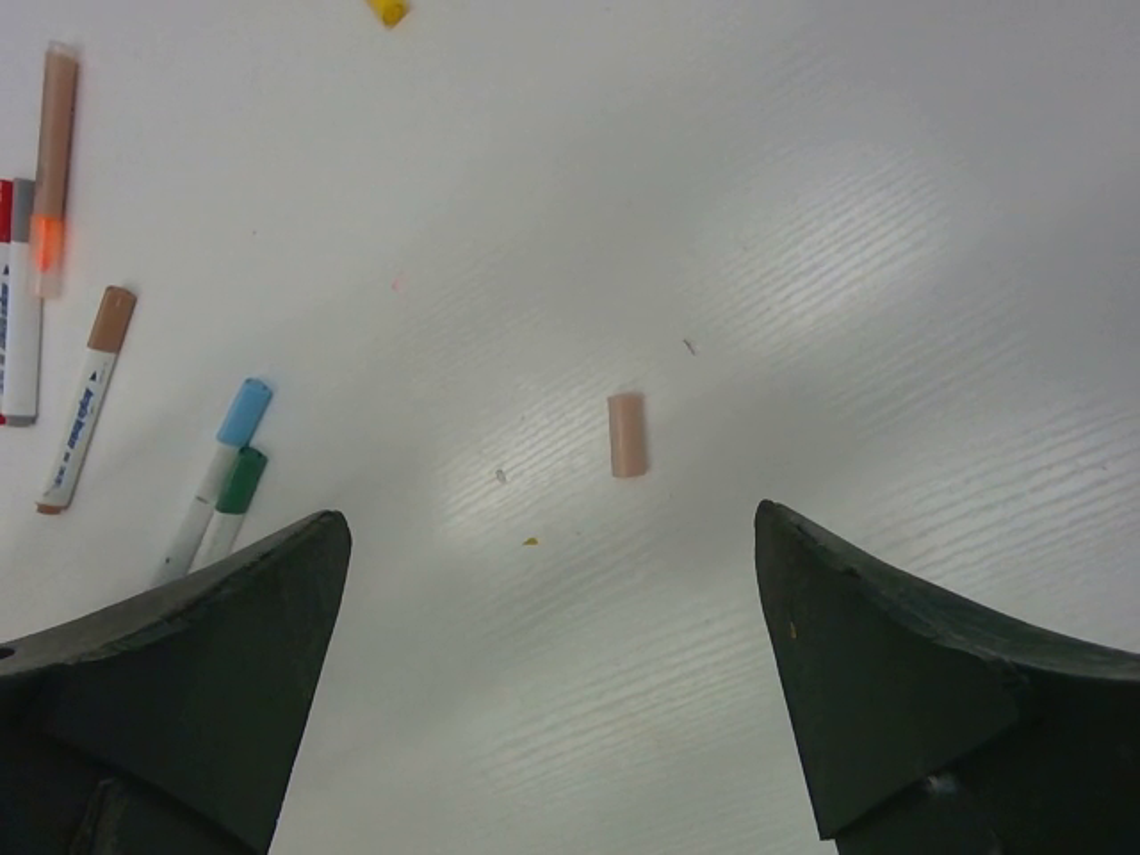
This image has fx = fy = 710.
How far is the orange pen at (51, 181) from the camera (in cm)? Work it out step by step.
Real size ≈ 12.0 cm
Edge pixels: (43, 296), (62, 44)
Apparent size = √((62 − 43)² + (296 − 44)²) = 253 px
Depth = focal length × real size / apparent size = 710 × 12.0 / 253 = 33.7 cm
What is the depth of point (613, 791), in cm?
28.1
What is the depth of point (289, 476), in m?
0.314
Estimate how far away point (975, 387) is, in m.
0.234
